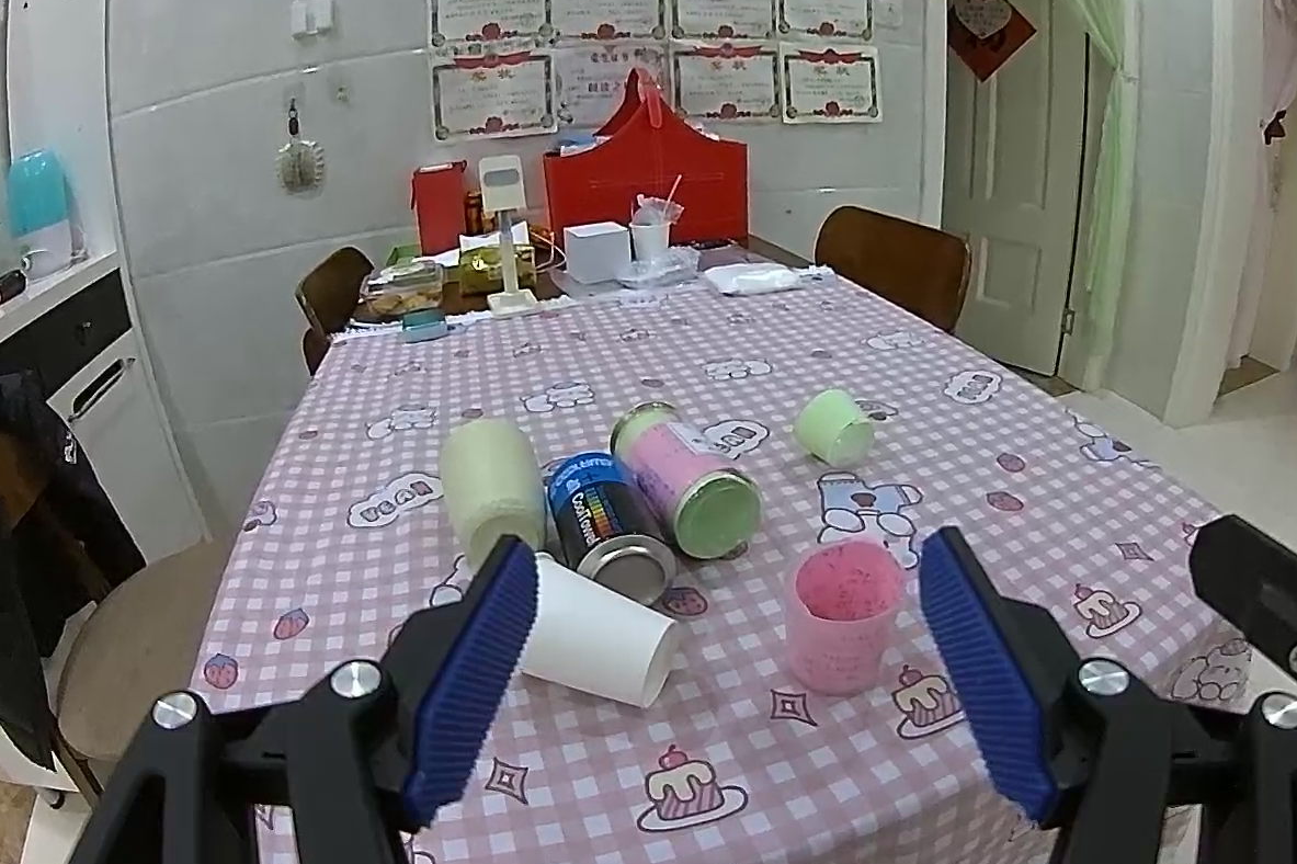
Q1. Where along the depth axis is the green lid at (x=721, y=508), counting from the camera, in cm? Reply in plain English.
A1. From the lens, the green lid at (x=721, y=508) is about 45.3 cm away.

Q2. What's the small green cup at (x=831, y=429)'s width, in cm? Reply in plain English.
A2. The small green cup at (x=831, y=429) is approximately 6.9 cm in width.

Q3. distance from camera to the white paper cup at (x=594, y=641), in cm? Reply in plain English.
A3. The camera is separated from the white paper cup at (x=594, y=641) by 32.5 cm.

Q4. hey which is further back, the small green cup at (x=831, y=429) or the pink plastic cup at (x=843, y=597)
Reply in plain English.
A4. As for the small green cup at (x=831, y=429) and the pink plastic cup at (x=843, y=597), the farther away is the small green cup.

